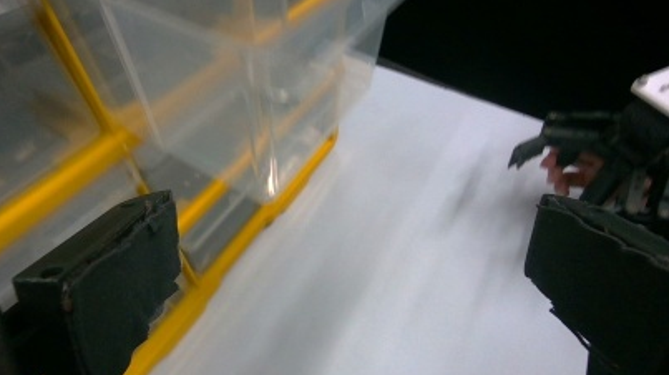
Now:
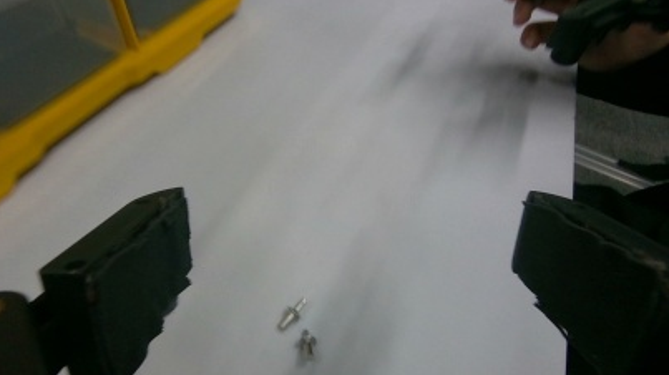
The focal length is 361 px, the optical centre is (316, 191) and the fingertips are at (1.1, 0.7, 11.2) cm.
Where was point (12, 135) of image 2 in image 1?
[207, 275]
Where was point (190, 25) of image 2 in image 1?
[306, 172]
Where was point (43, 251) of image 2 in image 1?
[221, 368]
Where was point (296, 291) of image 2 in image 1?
out of view
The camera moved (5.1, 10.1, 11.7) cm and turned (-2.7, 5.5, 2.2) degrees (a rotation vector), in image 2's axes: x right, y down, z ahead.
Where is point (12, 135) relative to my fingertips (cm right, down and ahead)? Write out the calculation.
In image 1: (207, 275)
Lens distortion: small
Without the rotation = (207, 275) rotated by (2.7, -5.5, -2.2) degrees = (172, 265)
Disparity in x = 172 - 12 = 160 px
Pixels from centre = 172 - 316 = -144 px
Depth = (focal length · move right - pixels from centre · move ahead) / disparity = (361 · 5.1 - (-144) · 11.7) / 160 = (1841.1 - (-1684.8)) / 160 = 3525.9 / 160 = 22.0 cm
Right of the camera ≈ -18.8 cm
Down from the camera ≈ -3.5 cm
Offset = (right, down, depth) - fingertips = (-18.8, -3.5, 22.0) - (1.1, 0.7, 11.2) = (-19.9, -4.2, 10.8) cm
If I closed now, would that point be between the fingertips? no
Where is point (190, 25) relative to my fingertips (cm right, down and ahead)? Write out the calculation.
In image 1: (306, 172)
Lens distortion: small
Without the rotation = (306, 172) rotated by (2.7, -5.5, -2.2) degrees = (270, 156)
Disparity in y = 156 - 25 = 131 px
Pixels from centre = 156 - 191 = -35 px
Depth = (focal length · move down - pixels from centre · move ahead) / disparity = (361 · 10.1 - (-35) · 11.7) / 131 = (3646.1 - (-409.5)) / 131 = 4055.6 / 131 = 31.0 cm
Right of the camera ≈ -11.0 cm
Down from the camera ≈ -14.4 cm
Offset = (right, down, depth) - fingertips = (-11.0, -14.4, 31.0) - (1.1, 0.7, 11.2) = (-12.1, -15.1, 19.8) cm
If I closed now, would that point be between the fingertips? no
